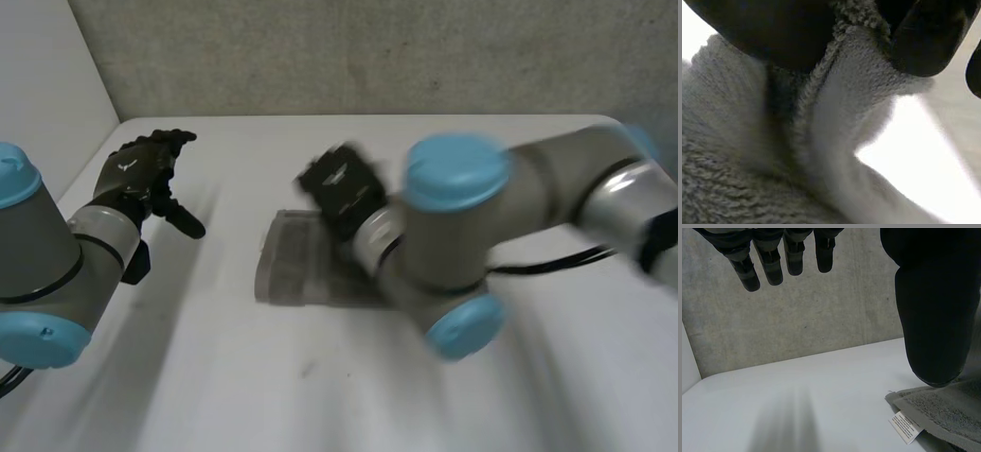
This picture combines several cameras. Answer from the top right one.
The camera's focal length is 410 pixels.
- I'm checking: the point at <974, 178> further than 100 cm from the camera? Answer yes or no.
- no
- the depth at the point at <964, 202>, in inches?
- 20.5 in
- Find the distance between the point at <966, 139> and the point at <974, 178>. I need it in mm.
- 69 mm
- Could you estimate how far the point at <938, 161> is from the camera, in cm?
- 54.7 cm
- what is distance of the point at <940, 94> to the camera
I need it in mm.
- 667 mm
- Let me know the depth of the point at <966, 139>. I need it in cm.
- 62.4 cm
